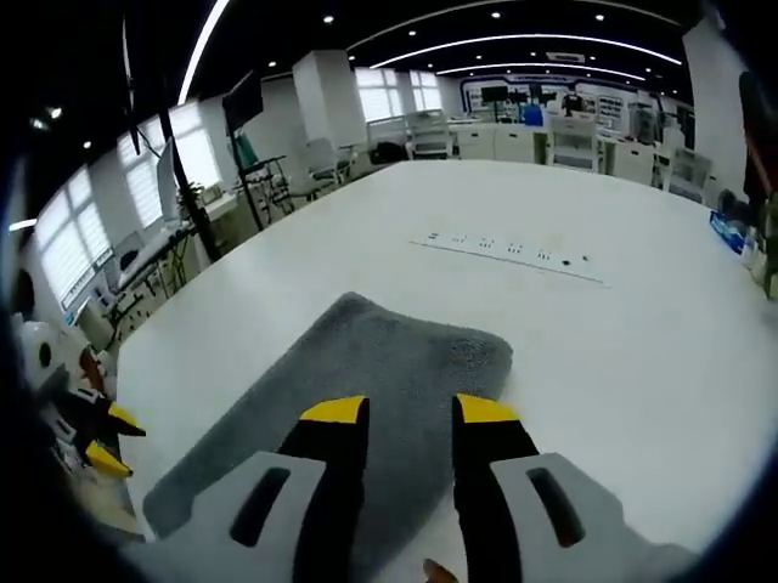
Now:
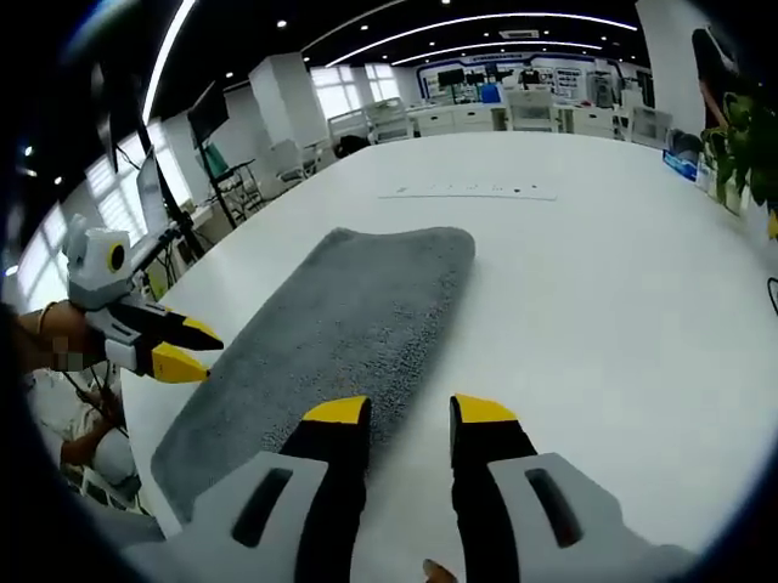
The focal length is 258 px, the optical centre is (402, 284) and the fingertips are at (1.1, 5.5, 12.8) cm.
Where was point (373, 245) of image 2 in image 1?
[391, 332]
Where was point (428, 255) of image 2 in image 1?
[455, 365]
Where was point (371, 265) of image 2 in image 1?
[382, 362]
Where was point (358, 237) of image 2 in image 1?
[374, 311]
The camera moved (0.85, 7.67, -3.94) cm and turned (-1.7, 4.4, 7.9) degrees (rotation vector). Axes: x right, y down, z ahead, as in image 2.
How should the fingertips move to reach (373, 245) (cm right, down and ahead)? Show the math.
In image 1: (391, 332)
Lens distortion: small
Corrected for the turn = (391, 332) rotated by (1.7, -4.4, -7.9) degrees = (377, 327)
Disparity in y = 327 - 245 = 82 px
Pixels from centre = 327 - 284 = 43 px
Depth = (focal length * move down - pixels from centre * move ahead) / disparity = (258 * 7.67 - 43 * (-3.94)) / 82 = (1978.86 - (-169.42)) / 82 = 2148.28 / 82 = 26.2 cm
Right of the camera = (x - centre x) * depth / focal length = (373 - 402) * 26.2 / 258 = -2.9 cm
Down from the camera = (y - centre y) * depth / focal length = (245 - 284) * 26.2 / 258 = -4.0 cm
From the fingertips = (right, down, depth) - fingertips = (-2.9, -4.0, 26.2) - (1.1, 5.5, 12.8) = (-4.0, -9.5, 13.4) cm
Between the fingers? no
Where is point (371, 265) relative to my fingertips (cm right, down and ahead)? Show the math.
In image 1: (382, 362)
Lens distortion: small
Corrected for the turn = (382, 362) rotated by (1.7, -4.4, -7.9) degrees = (373, 358)
Disparity in y = 358 - 265 = 93 px
Pixels from centre = 358 - 284 = 74 px
Depth = (focal length * move down - pixels from centre * move ahead) / disparity = (258 * 7.67 - 74 * (-3.94)) / 93 = (1978.86 - (-291.56)) / 93 = 2270.42 / 93 = 24.4 cm
Right of the camera = (x - centre x) * depth / focal length = (371 - 402) * 24.4 / 258 = -2.9 cm
Down from the camera = (y - centre y) * depth / focal length = (265 - 284) * 24.4 / 258 = -1.8 cm
From the fingertips = (right, down, depth) - fingertips = (-2.9, -1.8, 24.4) - (1.1, 5.5, 12.8) = (-4.0, -7.3, 11.6) cm
Between the fingers? no
